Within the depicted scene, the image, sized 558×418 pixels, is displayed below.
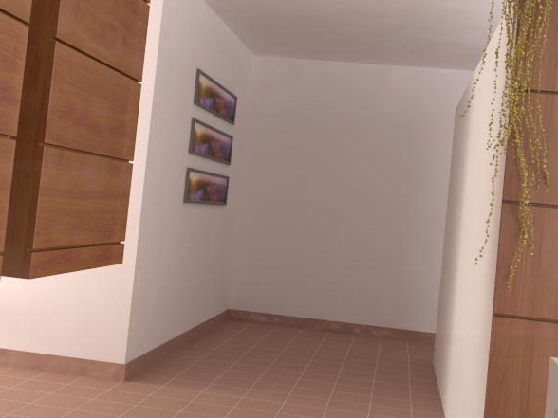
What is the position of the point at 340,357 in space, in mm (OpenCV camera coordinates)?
(465, 1128, 6460)

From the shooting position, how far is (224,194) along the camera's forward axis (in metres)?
7.19

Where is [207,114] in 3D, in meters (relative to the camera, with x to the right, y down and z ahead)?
(-0.54, -0.72, 6.32)

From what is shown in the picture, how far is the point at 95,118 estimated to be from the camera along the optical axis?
3076 millimetres

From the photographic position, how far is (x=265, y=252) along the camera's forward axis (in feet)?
25.9

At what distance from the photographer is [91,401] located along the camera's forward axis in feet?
14.5

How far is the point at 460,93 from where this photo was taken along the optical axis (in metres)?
7.64

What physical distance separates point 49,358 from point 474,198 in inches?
104

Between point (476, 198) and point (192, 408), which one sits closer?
point (476, 198)

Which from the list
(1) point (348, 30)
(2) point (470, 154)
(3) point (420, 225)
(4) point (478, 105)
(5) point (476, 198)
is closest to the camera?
(5) point (476, 198)

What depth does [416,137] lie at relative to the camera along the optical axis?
7691 mm

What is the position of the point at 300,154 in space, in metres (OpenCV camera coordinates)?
(0.20, -0.52, 7.84)

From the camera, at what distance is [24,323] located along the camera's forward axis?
5.05 m

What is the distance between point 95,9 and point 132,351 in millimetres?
2637

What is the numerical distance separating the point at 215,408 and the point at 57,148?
218cm

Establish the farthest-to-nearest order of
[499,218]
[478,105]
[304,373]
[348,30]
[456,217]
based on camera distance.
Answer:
[348,30] > [304,373] > [456,217] > [478,105] > [499,218]

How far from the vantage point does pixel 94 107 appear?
3.05m

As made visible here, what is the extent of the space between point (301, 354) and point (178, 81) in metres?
2.32

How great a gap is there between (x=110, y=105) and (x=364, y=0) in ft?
8.91

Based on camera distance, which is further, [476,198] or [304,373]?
[304,373]

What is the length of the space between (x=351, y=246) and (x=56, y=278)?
3390 mm

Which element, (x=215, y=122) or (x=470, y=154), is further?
(x=215, y=122)

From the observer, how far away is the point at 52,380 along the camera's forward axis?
189 inches
